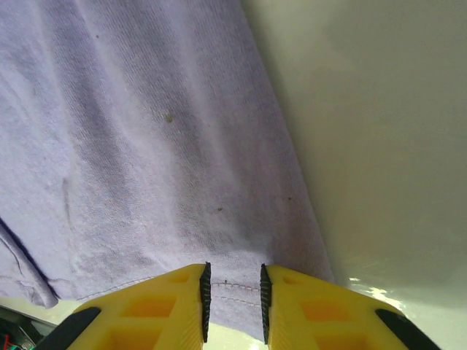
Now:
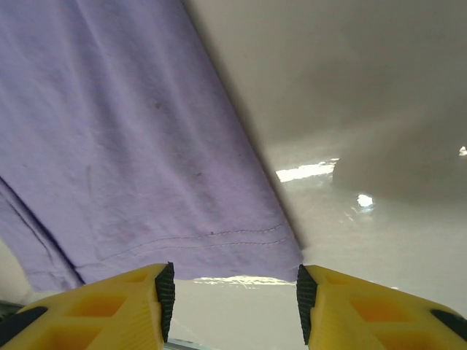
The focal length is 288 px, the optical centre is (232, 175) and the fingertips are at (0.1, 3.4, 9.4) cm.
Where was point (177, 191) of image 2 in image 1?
[187, 224]
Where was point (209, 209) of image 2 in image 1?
[227, 252]
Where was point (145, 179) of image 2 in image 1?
[144, 204]
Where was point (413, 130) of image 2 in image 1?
out of view
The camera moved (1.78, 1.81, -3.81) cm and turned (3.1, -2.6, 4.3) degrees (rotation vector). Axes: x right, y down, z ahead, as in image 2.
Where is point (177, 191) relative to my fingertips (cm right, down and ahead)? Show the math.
Same point in image 1: (187, 224)
Lens distortion: small
Without the rotation = (187, 224) rotated by (-3.1, 2.6, -4.3) degrees = (204, 243)
Shift in y = 243 - 191 = 52 px
Pixels from centre = 243 - 175 = 68 px
Depth = (focal length * move down - pixels from centre * move ahead) / shift = (288 * 1.81 - 68 * (-3.81)) / 52 = (521.28 - (-259.08)) / 52 = 780.36 / 52 = 15.0 cm
Right of the camera = (x - centre x) * depth / focal length = (177 - 232) * 15.0 / 288 = -2.9 cm
Down from the camera = (y - centre y) * depth / focal length = (191 - 175) * 15.0 / 288 = 0.8 cm
Offset = (right, down, depth) - fingertips = (-2.9, 0.8, 15.0) - (0.1, 3.4, 9.4) = (-3.0, -2.6, 5.6) cm
Between the fingers? no
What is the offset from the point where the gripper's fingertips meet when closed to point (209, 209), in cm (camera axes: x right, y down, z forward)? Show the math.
Same point in image 1: (227, 252)
Lens distortion: small
Without the rotation = (227, 252) rotated by (-3.1, 2.6, -4.3) degrees = (247, 269)
Shift in y = 269 - 209 = 60 px
Pixels from centre = 269 - 175 = 94 px
Depth = (focal length * move down - pixels from centre * move ahead) / shift = (288 * 1.81 - 94 * (-3.81)) / 60 = (521.28 - (-358.14)) / 60 = 879.42 / 60 = 14.7 cm
Right of the camera = (x - centre x) * depth / focal length = (209 - 232) * 14.7 / 288 = -1.2 cm
Down from the camera = (y - centre y) * depth / focal length = (209 - 175) * 14.7 / 288 = 1.7 cm
Offset = (right, down, depth) - fingertips = (-1.2, 1.7, 14.7) - (0.1, 3.4, 9.4) = (-1.3, -1.7, 5.3) cm
Between the fingers? no
